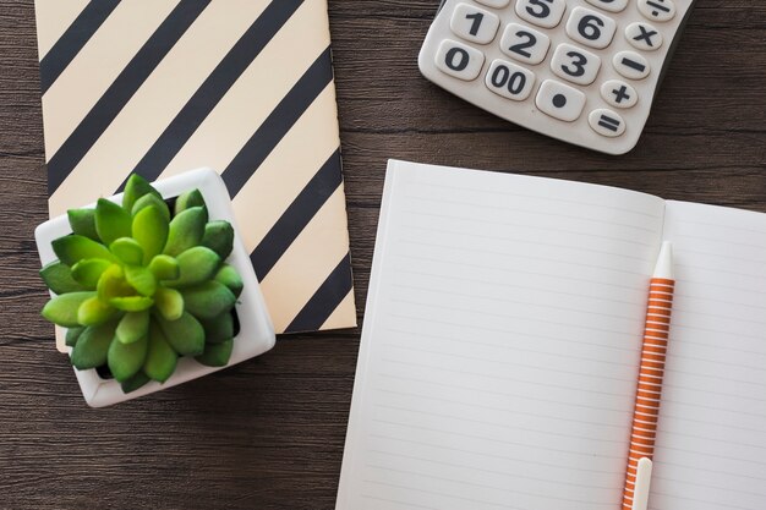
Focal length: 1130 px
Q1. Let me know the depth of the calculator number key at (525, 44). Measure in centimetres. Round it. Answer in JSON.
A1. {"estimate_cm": 49}

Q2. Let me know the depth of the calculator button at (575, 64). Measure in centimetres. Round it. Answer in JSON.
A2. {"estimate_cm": 49}

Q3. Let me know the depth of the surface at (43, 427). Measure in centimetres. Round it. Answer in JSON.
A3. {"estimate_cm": 49}

